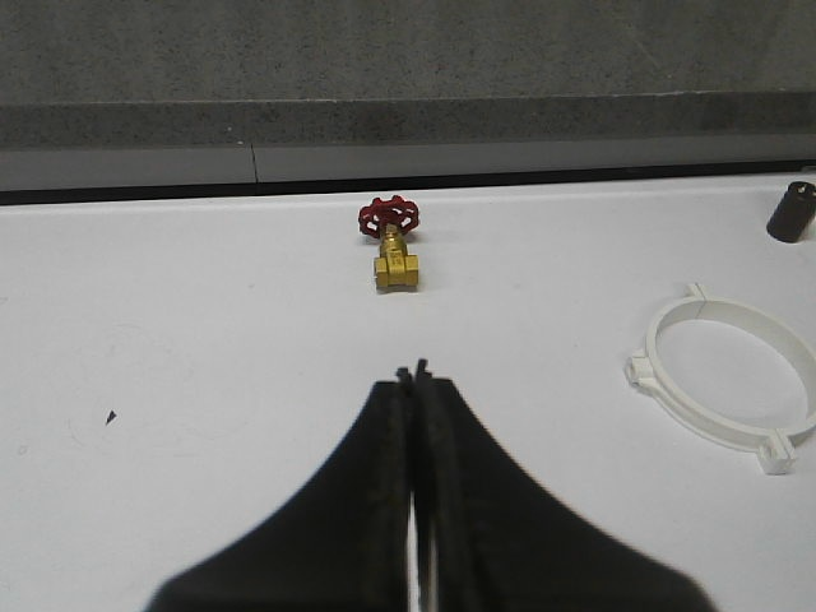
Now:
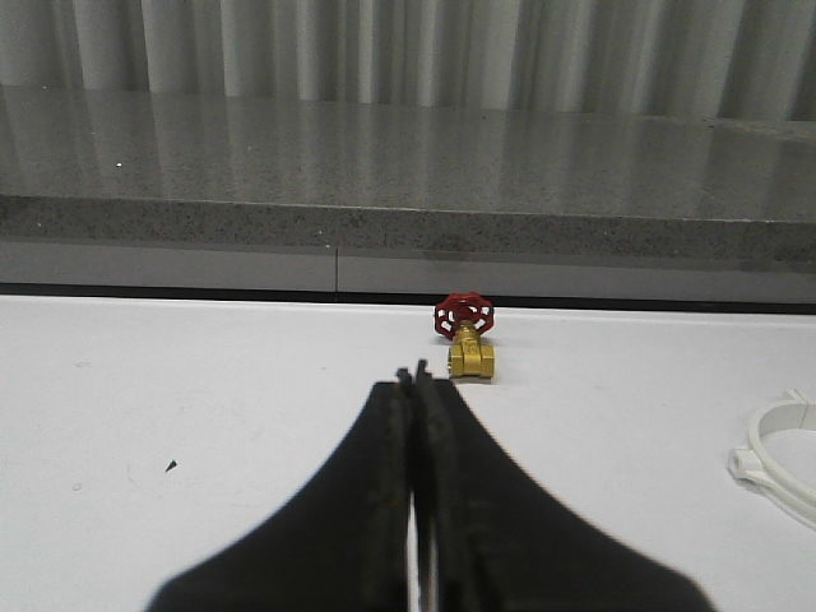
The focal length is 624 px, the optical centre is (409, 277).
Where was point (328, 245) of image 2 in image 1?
[240, 141]
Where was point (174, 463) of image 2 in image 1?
[112, 413]
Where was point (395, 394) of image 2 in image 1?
on the gripper
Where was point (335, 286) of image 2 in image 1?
[255, 176]
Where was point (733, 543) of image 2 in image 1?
[620, 451]
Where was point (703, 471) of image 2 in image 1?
[603, 375]
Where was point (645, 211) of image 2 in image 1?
[576, 84]
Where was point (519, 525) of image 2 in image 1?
on the gripper
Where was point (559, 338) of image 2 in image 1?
[484, 227]
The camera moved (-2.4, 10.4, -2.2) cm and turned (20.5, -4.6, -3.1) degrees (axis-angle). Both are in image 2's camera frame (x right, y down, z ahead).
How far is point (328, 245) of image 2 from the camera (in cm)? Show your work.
In image 1: (240, 141)
Lens distortion: small
Without the rotation = (240, 141) rotated by (-20.5, 4.6, 3.1) degrees = (297, 360)
Disparity in y = 360 − 245 = 115 px
Pixels from centre = 360 − 277 = 83 px
Depth = (focal length × move down − pixels from centre × move ahead) ÷ disparity = (624 × 10.4 − 83 × (-2.2)) ÷ 115 = (6489.6 − (-182.6)) ÷ 115 = 6672.2 ÷ 115 = 58.0 cm
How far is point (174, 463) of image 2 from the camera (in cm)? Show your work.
In image 1: (112, 413)
Lens distortion: small
Without the rotation = (112, 413) rotated by (-20.5, 4.6, 3.1) degrees = (118, 650)
Disparity in y = 650 − 463 = 187 px
Pixels from centre = 650 − 277 = 373 px
Depth = (focal length × move down − pixels from centre × move ahead) ÷ disparity = (624 × 10.4 − 373 × (-2.2)) ÷ 187 = (6489.6 − (-820.6)) ÷ 187 = 7310.2 ÷ 187 = 39.1 cm
